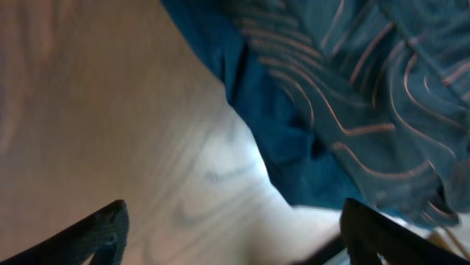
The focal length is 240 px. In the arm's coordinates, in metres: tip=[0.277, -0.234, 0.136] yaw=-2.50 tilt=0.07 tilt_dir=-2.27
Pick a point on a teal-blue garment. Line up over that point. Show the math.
Teal-blue garment: at (340, 70)
Spot straight below the gripper: (223, 106)
Error right in the image ≈ 0.082 m
Error up in the image ≈ 0.043 m
Image right, in the arm's axes = (cos(yaw), sin(yaw)) = (cos(-2.50), sin(-2.50)) = (-0.801, -0.598)
Image up, in the arm's axes = (-sin(yaw), cos(yaw)) = (0.598, -0.801)
Move = error right × image right + error up × image up = 0.082 × (-0.801, -0.598) + 0.043 × (0.598, -0.801) = (-0.040, -0.083) m
New position = tip + move = (0.277, -0.234) + (-0.040, -0.083) = (0.237, -0.317) m
Length of the move = √((-0.040)² + (-0.083)²) = 0.092 m
Lined up before the move (within 0.02 m)? 0.092 ≥ 0.02, so no
